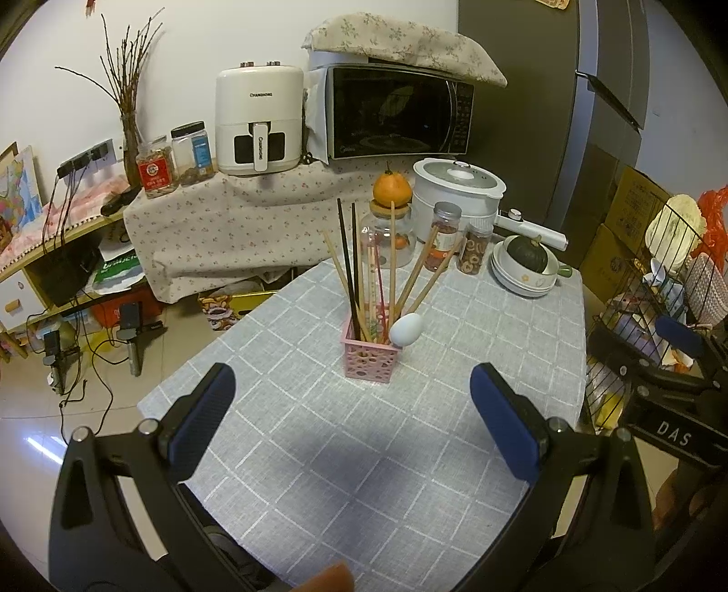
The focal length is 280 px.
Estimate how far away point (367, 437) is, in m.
0.337
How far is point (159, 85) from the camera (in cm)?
53.8
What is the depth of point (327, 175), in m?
0.704
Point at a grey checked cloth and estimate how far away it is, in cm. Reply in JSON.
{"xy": [319, 469], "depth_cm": 30.0}
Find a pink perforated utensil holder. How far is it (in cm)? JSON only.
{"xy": [372, 362], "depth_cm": 36.8}
